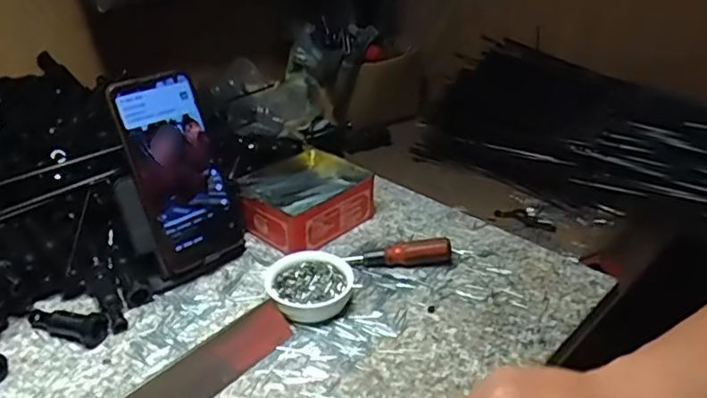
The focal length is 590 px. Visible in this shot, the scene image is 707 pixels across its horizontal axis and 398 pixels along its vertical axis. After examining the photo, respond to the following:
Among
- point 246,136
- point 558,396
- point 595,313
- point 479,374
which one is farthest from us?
point 246,136

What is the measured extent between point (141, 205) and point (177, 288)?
8.2cm

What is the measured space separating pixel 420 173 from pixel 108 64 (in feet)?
1.403

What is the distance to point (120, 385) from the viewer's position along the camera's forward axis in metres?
0.430

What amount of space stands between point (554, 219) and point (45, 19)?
2.065 ft

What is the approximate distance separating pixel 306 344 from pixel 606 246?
1.080 feet

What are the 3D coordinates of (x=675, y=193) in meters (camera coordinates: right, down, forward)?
(0.354, -0.006, 0.644)

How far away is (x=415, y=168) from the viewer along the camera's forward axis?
32.36 inches

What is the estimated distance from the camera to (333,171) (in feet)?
2.187

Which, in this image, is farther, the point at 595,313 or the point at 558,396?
the point at 595,313

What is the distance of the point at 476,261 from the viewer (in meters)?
0.562

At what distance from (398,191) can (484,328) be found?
0.796ft

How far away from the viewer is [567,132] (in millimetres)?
719

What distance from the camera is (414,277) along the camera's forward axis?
542 mm

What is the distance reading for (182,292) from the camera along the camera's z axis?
1.710 ft

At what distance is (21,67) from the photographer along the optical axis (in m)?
0.665

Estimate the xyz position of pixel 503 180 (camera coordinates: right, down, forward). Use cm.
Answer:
(19.5, -2.4, 76.3)

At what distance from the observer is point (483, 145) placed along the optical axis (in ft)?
2.512

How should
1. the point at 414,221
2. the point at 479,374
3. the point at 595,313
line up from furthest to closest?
1. the point at 414,221
2. the point at 595,313
3. the point at 479,374

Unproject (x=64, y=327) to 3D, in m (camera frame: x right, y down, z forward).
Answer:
(-0.231, 0.102, 0.469)

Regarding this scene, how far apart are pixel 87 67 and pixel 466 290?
0.525 metres

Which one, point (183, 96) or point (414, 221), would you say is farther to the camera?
point (414, 221)

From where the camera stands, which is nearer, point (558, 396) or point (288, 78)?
point (558, 396)
